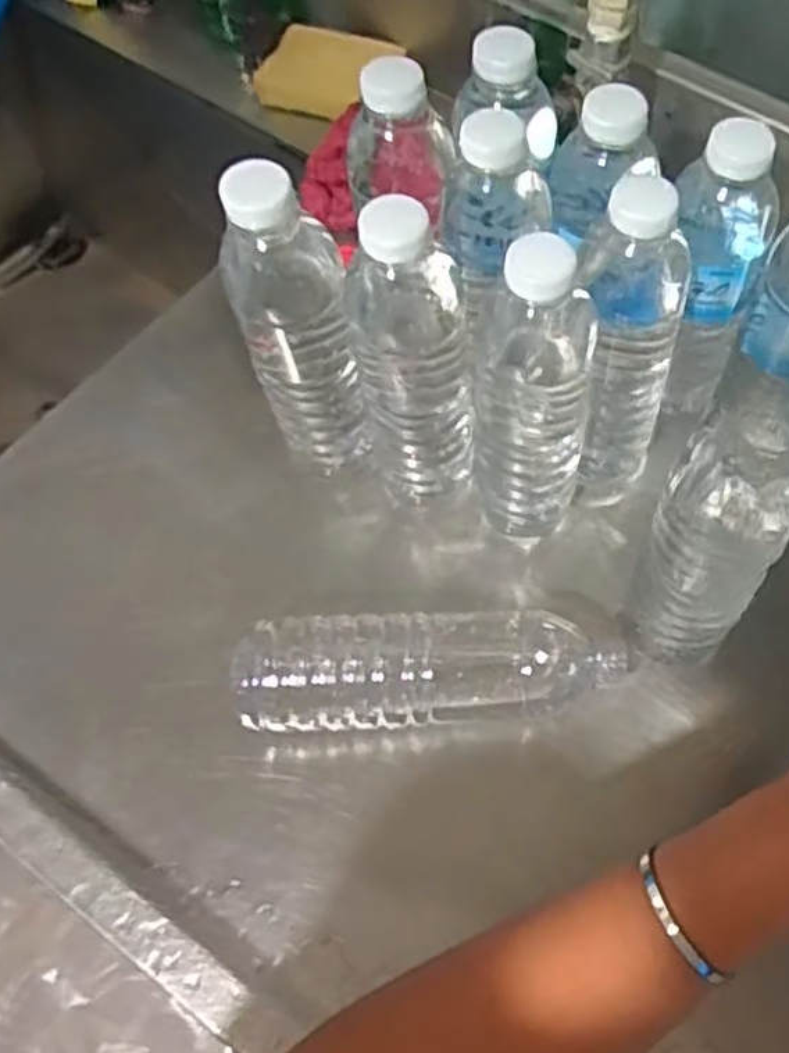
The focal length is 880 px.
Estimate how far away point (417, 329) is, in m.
0.445
